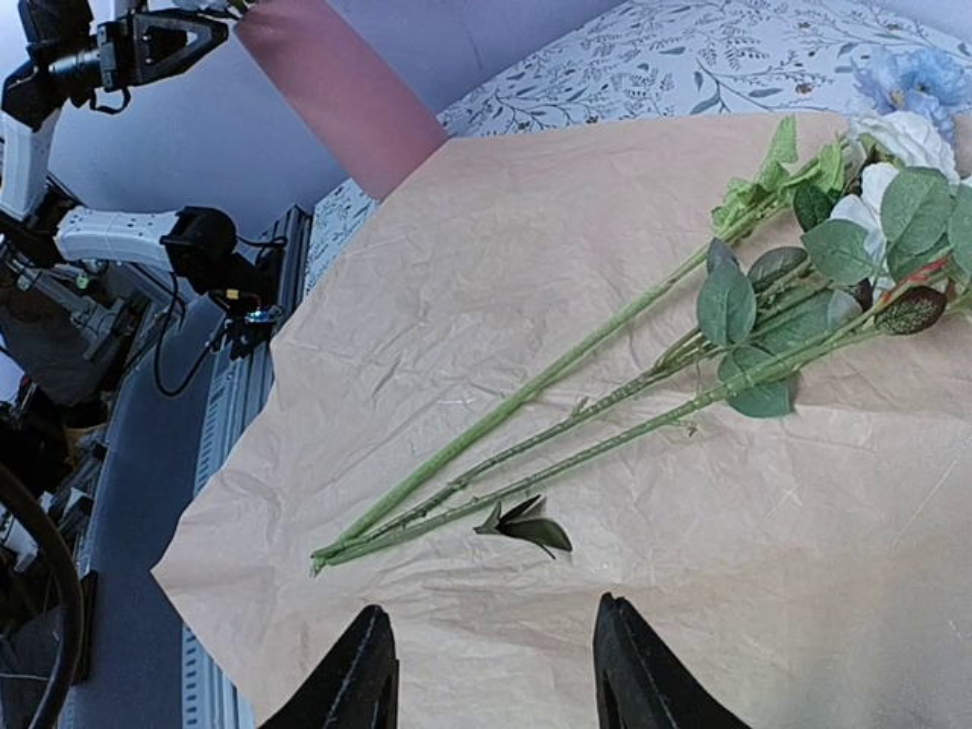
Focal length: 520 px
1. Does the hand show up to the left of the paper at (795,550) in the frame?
yes
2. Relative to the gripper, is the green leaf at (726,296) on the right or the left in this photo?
right
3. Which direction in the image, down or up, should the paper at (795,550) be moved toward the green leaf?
up
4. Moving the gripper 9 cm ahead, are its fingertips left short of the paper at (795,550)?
no
